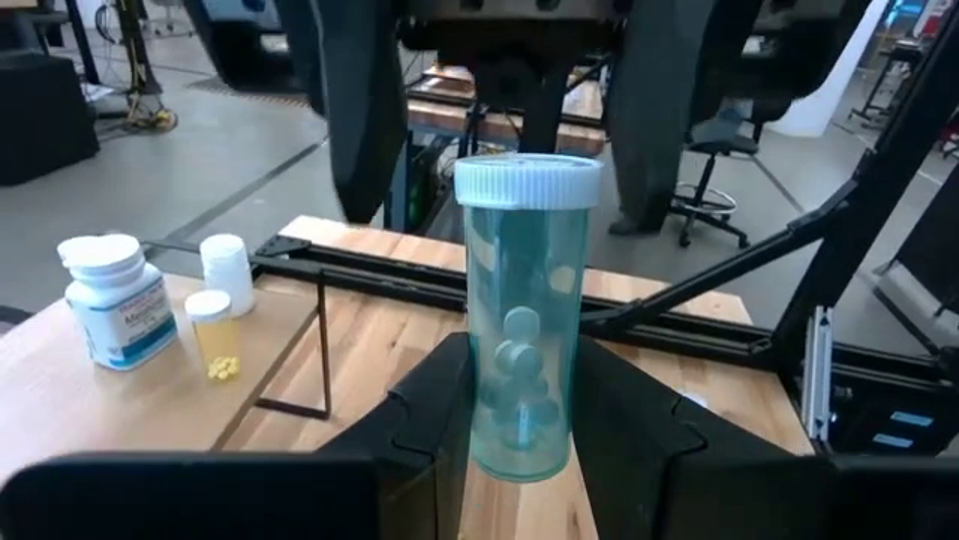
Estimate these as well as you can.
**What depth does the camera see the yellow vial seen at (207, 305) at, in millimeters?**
Approx. 315 mm.

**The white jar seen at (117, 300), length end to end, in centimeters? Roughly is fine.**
Approx. 9 cm.

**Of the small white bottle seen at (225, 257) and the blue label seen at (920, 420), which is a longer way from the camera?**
The blue label.

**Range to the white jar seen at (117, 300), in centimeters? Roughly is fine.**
Approx. 32 cm.

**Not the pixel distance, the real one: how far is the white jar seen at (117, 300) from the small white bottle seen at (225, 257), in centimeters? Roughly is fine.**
Approx. 8 cm.

